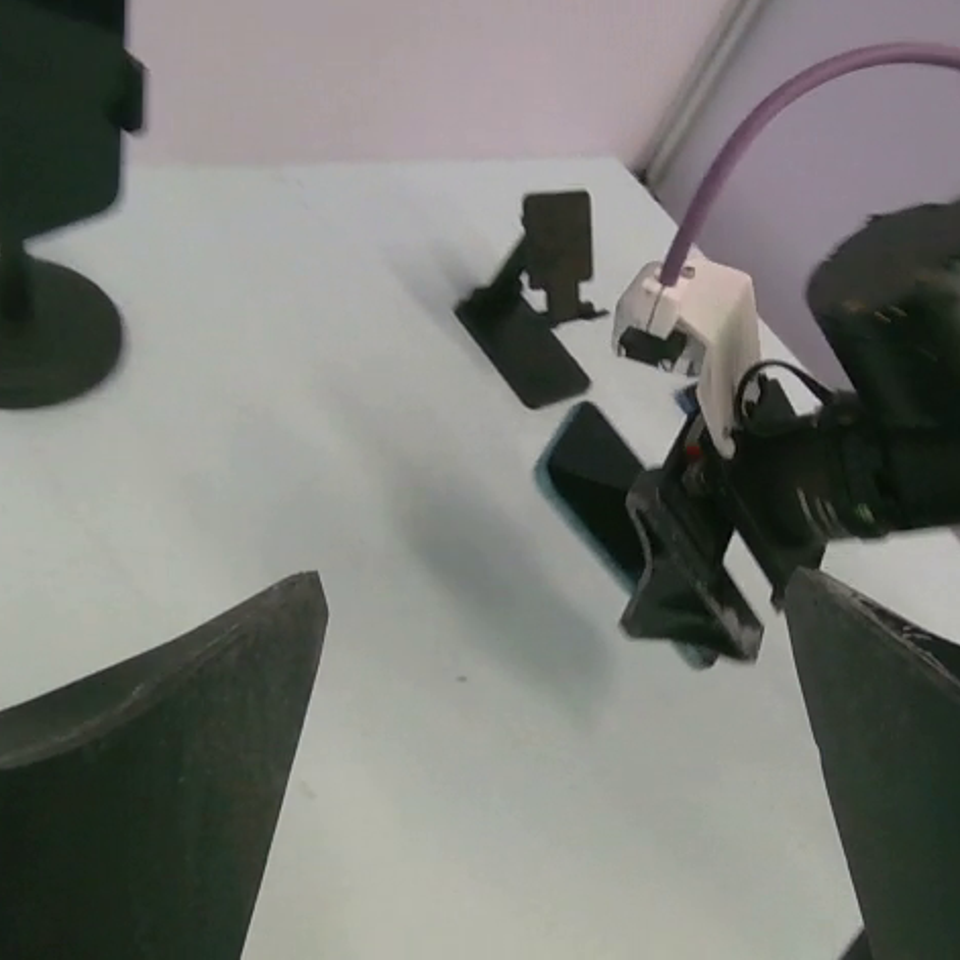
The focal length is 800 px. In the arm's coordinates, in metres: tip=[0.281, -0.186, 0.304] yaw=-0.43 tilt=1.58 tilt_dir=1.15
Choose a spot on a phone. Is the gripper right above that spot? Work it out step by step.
Phone: at (594, 471)
Going straight down, the gripper lands at: (300, 906)
Gap right in the picture ~ 0.100 m
Gap up in the picture ~ 0.202 m
Picture right, in the arm's axes = (cos(yaw), sin(yaw)) = (cos(-0.43), sin(-0.43)) = (0.909, -0.417)
Picture up, in the arm's axes = (-sin(yaw), cos(yaw)) = (0.417, 0.909)
Move = gap right * picture right + gap up * picture up = 0.100 * (0.909, -0.417) + 0.202 * (0.417, 0.909) = (0.175, 0.142) m
Goal = tip + move = (0.281, -0.186) + (0.175, 0.142) = (0.456, -0.044) m
Length of the move = sqrt(0.175**2 + 0.142**2) = 0.225 m
Lined up (within 0.02 m)? 0.225 >= 0.02, so no
